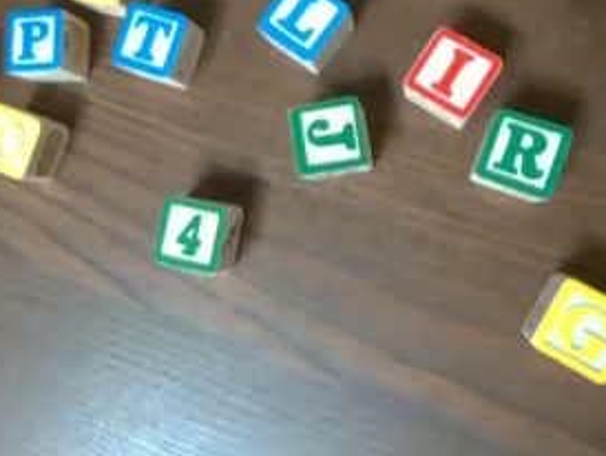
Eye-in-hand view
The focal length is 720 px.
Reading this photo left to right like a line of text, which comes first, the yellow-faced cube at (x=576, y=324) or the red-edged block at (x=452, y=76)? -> the red-edged block
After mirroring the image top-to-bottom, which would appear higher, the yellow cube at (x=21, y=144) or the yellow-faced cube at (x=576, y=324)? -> the yellow-faced cube
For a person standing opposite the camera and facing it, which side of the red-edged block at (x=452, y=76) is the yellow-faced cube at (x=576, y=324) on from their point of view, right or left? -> left
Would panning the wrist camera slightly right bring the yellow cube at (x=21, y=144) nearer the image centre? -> no
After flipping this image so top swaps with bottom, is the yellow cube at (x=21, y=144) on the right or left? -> left
